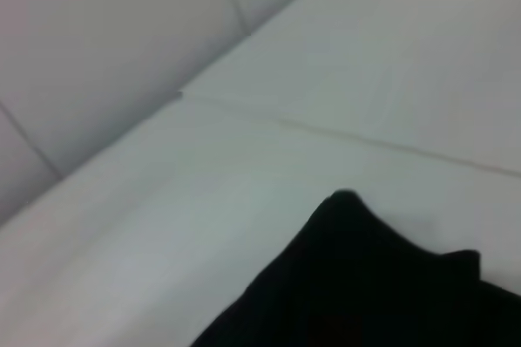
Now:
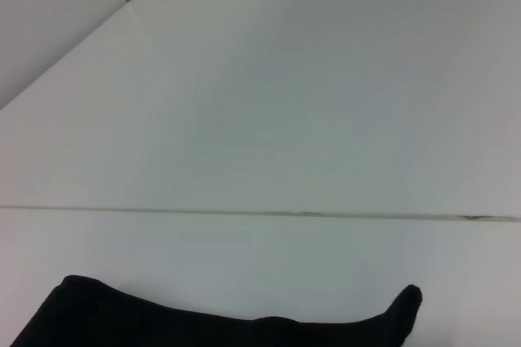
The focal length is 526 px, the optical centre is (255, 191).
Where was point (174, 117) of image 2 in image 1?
[436, 57]
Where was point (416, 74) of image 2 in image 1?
out of view
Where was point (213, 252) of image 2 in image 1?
[469, 206]
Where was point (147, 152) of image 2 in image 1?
[404, 90]
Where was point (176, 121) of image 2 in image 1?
[438, 62]
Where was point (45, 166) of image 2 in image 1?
[303, 89]
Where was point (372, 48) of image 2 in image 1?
out of view
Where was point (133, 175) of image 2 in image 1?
[389, 113]
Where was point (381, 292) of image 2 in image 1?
out of view
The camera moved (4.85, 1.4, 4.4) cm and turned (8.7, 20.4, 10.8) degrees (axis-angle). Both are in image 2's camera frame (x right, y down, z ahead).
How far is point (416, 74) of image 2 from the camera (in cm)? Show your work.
Match in image 1: out of view, so can't triangulate
Depth ~ 47.8 cm
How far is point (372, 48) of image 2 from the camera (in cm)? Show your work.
Match in image 1: out of view, so can't triangulate
Depth ~ 54.7 cm
